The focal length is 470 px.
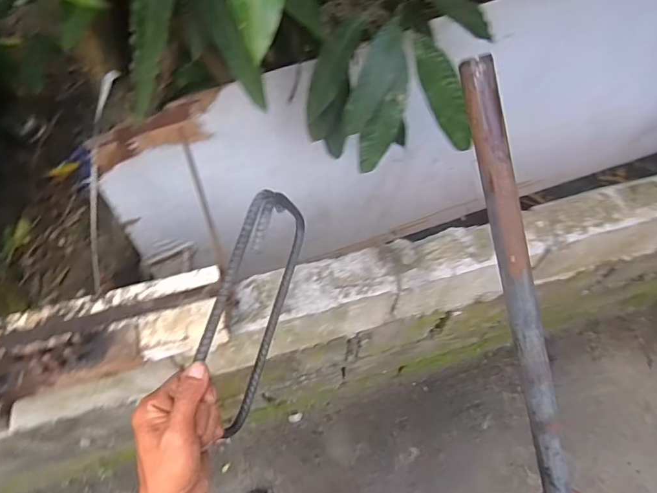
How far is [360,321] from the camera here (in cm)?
90.6

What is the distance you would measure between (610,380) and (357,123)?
1239 millimetres

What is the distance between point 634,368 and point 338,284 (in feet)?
4.11

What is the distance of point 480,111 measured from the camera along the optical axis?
0.36m

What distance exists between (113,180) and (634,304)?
5.200 feet

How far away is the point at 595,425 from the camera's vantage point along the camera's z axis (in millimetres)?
1466

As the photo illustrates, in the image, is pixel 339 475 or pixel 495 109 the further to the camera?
pixel 339 475

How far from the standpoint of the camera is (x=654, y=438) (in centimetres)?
138.7

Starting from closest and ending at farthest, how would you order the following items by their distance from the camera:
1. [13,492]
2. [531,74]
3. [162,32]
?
1. [162,32]
2. [13,492]
3. [531,74]

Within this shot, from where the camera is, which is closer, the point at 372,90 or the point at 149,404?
the point at 149,404

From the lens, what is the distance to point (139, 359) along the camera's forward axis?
2.336ft

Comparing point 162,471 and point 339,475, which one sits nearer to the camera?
point 162,471

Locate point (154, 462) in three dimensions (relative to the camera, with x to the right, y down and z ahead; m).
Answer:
(-0.144, 0.178, 0.386)

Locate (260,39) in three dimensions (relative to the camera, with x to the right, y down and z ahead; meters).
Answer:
(-0.057, -0.175, 0.392)

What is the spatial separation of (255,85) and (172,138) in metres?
0.34

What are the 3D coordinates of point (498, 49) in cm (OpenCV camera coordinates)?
(68.8, -79.8, 188.4)

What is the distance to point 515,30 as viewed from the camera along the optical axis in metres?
1.80

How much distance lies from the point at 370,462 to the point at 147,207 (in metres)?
0.98

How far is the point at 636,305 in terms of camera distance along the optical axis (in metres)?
1.51

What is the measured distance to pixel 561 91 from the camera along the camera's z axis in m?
1.86

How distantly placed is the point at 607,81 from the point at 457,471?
57.67 inches

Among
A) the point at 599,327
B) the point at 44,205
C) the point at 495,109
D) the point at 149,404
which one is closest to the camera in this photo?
the point at 495,109

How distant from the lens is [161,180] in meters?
1.17
